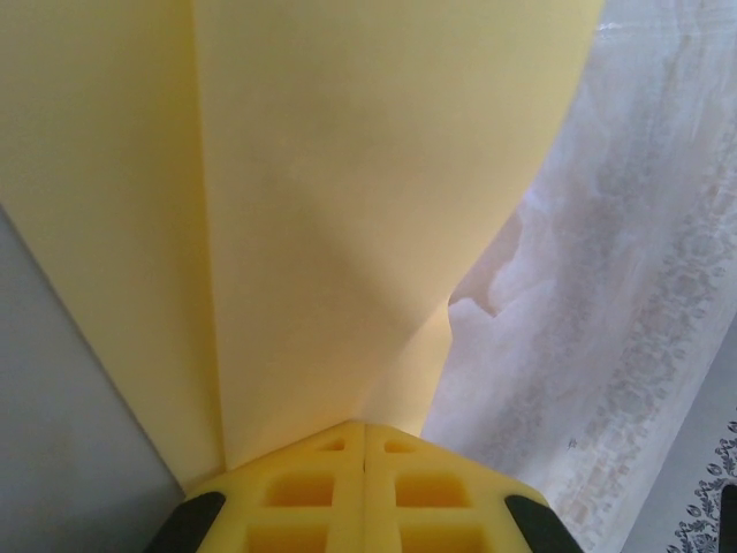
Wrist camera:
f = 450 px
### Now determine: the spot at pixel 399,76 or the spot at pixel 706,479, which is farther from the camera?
The spot at pixel 706,479 lies farther out.

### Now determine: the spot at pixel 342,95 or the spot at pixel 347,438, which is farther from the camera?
The spot at pixel 347,438 lies farther out.

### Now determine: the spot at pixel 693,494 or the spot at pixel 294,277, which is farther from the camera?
The spot at pixel 693,494 lies farther out.

